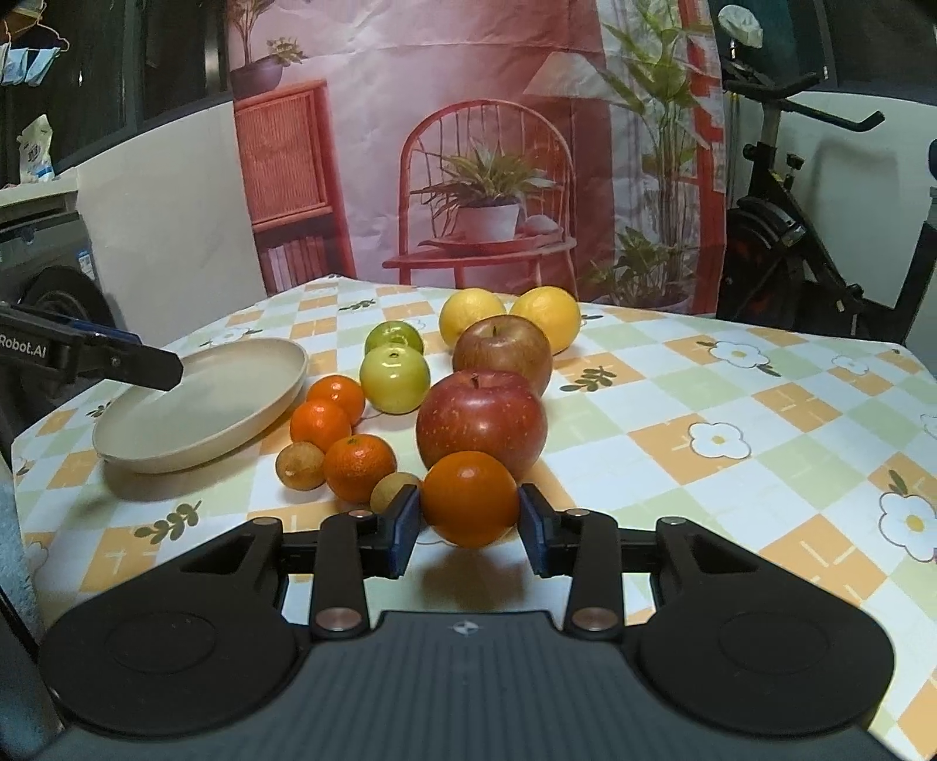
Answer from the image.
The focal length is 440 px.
> If the image were displayed upside down on a monitor, which of the round orange at (469, 500) or the green fruit at (392, 331) would a viewer see further up the screen?
A: the green fruit
B: the round orange
B
> Hit the plate at (232, 392) sideways toward the nearest side edge of the frame. Which way is that, left or right?
A: left
B: right
A
> If a grayscale depth render shows close things white and distant things black, which would be whiter, the round orange at (469, 500) or the green fruit at (392, 331)?
A: the round orange
B: the green fruit
A
